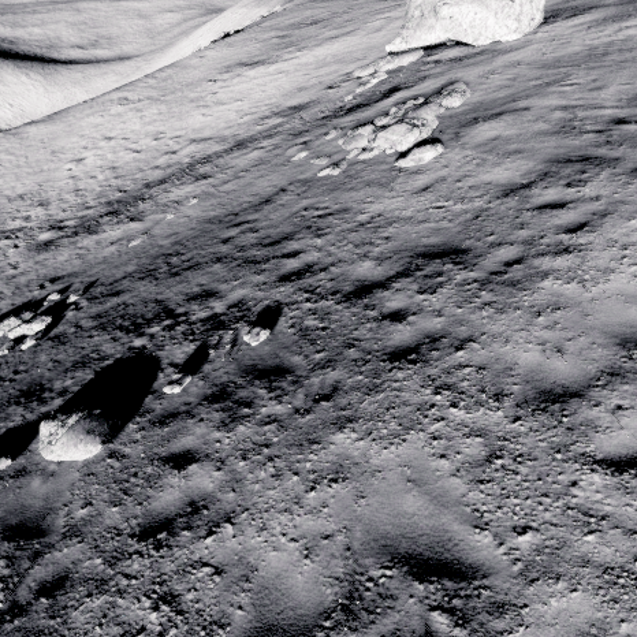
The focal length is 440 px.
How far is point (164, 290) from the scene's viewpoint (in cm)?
1225

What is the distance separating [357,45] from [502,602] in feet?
112

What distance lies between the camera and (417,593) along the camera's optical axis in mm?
4249

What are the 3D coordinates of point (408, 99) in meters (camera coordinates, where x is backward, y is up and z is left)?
(-17.78, 9.17, -3.77)

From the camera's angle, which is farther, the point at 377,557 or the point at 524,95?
the point at 524,95

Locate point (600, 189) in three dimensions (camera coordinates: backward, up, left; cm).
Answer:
(-838, 260, -568)

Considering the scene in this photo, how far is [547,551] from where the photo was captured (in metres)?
4.15

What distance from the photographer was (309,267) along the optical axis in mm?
10138

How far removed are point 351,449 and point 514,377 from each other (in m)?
2.38

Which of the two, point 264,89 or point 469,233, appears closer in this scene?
point 469,233

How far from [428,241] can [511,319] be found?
10.3ft

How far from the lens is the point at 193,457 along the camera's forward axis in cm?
668

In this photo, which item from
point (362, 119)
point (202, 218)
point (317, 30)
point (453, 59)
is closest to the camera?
point (202, 218)

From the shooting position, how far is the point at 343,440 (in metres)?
5.90

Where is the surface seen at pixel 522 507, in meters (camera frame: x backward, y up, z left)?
(-4.52, -1.98, -2.15)

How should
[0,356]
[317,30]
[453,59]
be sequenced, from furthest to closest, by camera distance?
[317,30] → [453,59] → [0,356]

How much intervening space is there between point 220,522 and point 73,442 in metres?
3.52

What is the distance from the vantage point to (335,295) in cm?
886

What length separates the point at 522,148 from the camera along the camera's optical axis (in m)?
10.7

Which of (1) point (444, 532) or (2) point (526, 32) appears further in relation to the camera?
(2) point (526, 32)

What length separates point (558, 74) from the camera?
1390cm

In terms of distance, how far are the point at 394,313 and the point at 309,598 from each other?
4578 millimetres

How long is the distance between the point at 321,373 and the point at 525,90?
41.7ft
